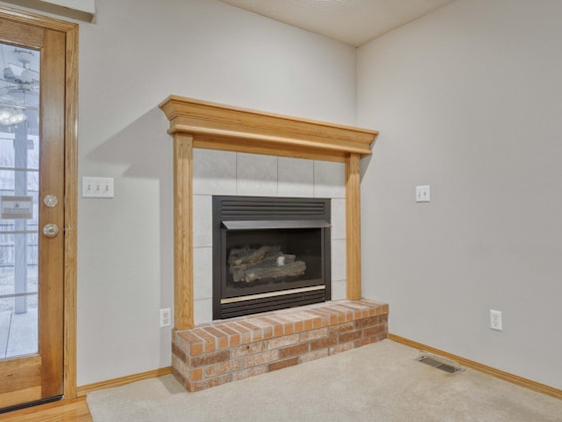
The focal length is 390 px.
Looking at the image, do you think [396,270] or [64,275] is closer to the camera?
[64,275]

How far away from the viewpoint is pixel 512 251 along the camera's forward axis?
2.33m

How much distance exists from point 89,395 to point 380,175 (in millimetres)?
2503

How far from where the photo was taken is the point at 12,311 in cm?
208

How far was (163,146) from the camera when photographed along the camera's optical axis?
8.22 ft

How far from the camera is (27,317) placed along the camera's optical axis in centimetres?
212

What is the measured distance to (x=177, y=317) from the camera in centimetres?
247

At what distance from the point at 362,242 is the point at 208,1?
217 cm

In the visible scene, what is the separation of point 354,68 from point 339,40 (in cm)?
27

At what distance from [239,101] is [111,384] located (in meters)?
2.00

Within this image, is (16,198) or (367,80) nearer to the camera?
(16,198)

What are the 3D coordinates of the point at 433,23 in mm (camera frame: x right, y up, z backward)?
(1102, 1350, -2811)

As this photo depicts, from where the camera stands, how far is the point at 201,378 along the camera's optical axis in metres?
2.22

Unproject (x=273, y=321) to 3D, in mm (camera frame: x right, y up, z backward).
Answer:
(-49, -727, -2583)

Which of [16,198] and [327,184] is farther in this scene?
[327,184]

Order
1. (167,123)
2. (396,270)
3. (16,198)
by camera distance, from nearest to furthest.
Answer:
(16,198)
(167,123)
(396,270)

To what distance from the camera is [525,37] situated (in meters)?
2.28

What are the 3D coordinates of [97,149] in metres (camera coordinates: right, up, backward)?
(-1.06, 0.36, -2.28)

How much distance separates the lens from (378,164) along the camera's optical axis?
3228mm

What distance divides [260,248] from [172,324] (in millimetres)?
814

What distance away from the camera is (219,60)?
9.02ft

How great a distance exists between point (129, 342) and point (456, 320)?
2113 mm

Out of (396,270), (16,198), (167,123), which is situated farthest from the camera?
(396,270)
